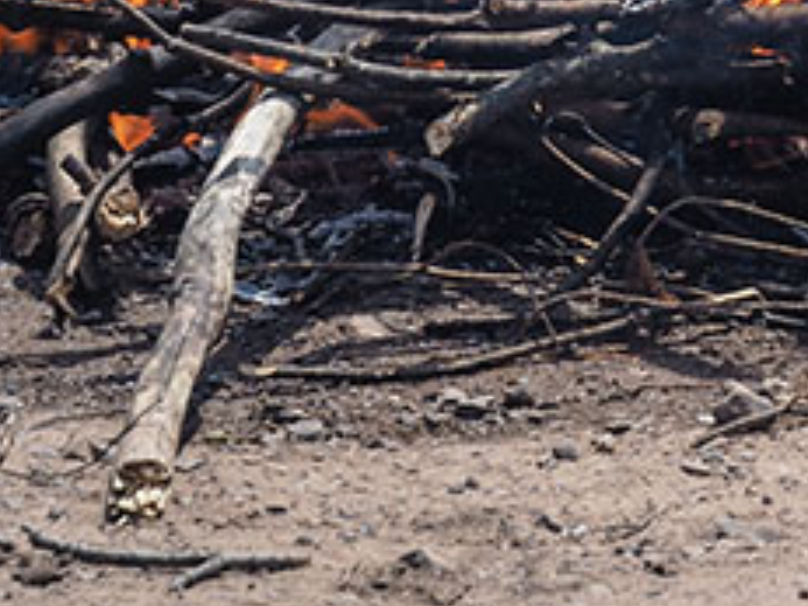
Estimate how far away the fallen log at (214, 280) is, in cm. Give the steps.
Endpoints: (271, 89), (121, 521)
True span: about 36.1 cm
Apparent span = sqrt((271 - 121)^2 + (521 - 89)^2) = 457 px
Focal length: about 5660 px
Distance from the camera = focal length * true span / apparent span = 5660 * 36.1 / 457 = 447.1 cm
